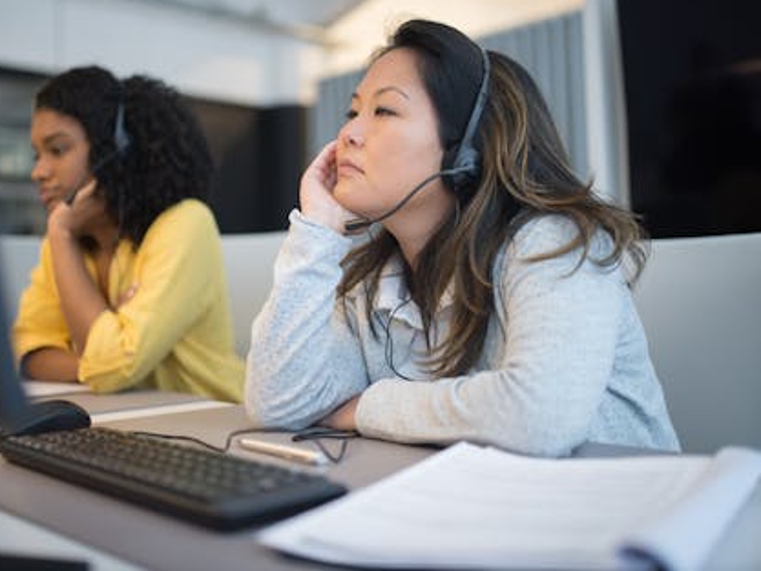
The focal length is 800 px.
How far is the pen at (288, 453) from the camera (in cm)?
79.0
